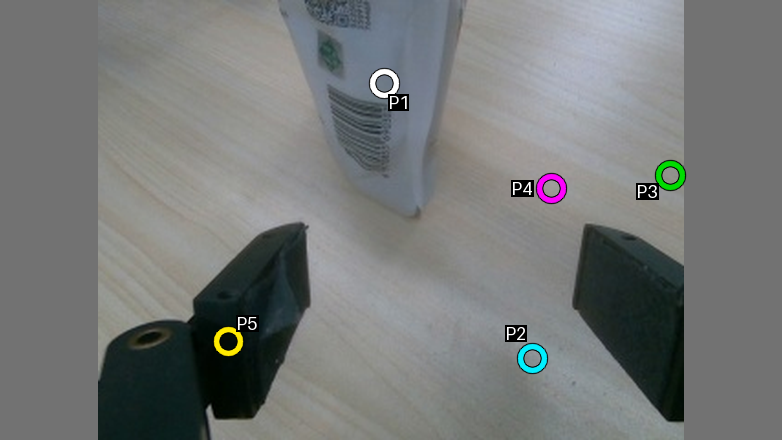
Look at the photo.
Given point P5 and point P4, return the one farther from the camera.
Point P4, I'd say.
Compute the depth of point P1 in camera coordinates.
12.8 centimeters or so.
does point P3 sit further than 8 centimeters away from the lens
Yes.
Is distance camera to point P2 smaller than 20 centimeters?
Yes.
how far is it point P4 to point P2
7.5 centimeters or so.
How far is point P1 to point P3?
About 13.3 centimeters, straight-line.
